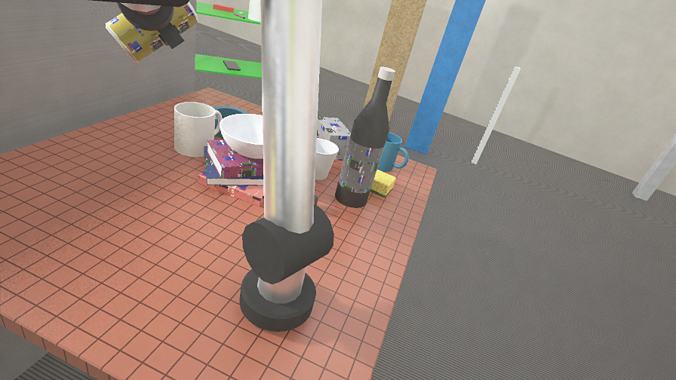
The bottle at column 365, row 145 sits 0.77 m from the camera.
Ranking the mug at column 194, row 127 and the spot at column 631, row 312 by depth, the farther comes out as the spot at column 631, row 312.
The spot at column 241, row 265 lies at roughly 0.63 m from the camera.
The z-distance from the camera to the spot at column 87, row 136 is 0.86 m.
Measured from the camera, the spot at column 241, row 161 is 0.79 m away.
The spot at column 343, row 145 is at a depth of 1.01 m.
